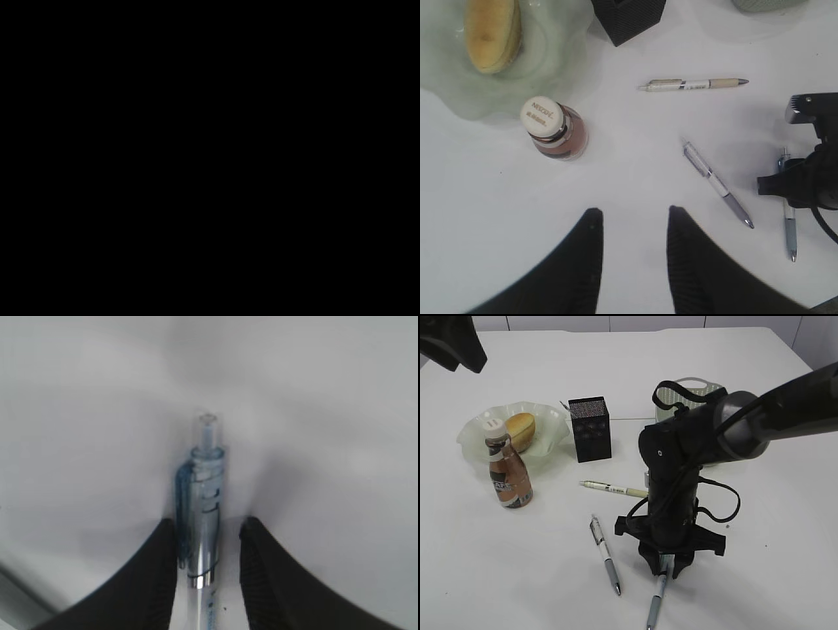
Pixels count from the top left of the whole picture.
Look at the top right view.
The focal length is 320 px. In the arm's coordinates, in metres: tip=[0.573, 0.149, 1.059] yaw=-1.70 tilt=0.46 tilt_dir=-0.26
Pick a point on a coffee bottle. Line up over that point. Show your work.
Coffee bottle: at (553, 127)
Spot straight below the gripper: (616, 191)
Offset right in the picture ≈ -0.054 m
Offset up in the picture ≈ 0.059 m
Picture right, in the arm's axes = (cos(yaw), sin(yaw)) = (cos(-1.70), sin(-1.70)) = (-0.129, -0.992)
Picture up, in the arm's axes = (-sin(yaw), cos(yaw)) = (0.992, -0.129)
Move = offset right * picture right + offset up * picture up = -0.054 * (-0.129, -0.992) + 0.059 * (0.992, -0.129) = (0.065, 0.046) m
New position = tip + move = (0.573, 0.149) + (0.065, 0.046) = (0.638, 0.195) m
Distance to move = sqrt(0.065^2 + 0.046^2) = 0.080 m
Already lined up (within 0.02 m)? 0.080 >= 0.02, so no
